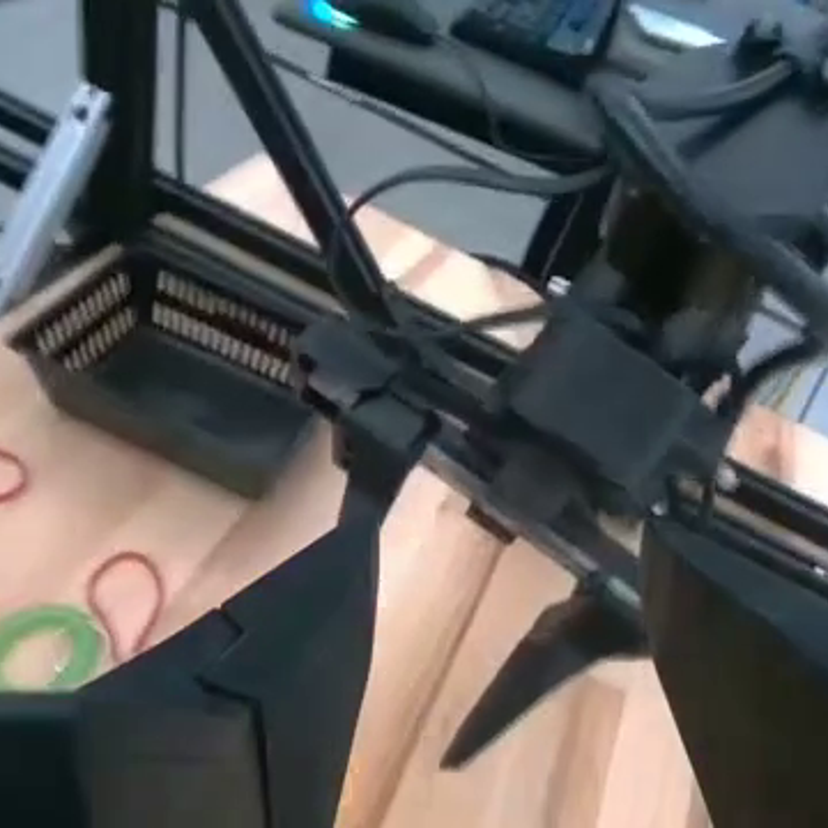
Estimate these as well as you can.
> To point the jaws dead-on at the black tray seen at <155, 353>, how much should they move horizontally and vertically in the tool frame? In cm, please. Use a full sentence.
Aligning the claw with the black tray seen at <155, 353> in the gripper frame takes 19.8 cm to the left and 6.8 cm down.
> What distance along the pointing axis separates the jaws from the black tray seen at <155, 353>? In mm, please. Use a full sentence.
The forward distance from the fingertips along the tool axis to the black tray seen at <155, 353> is 350 mm.
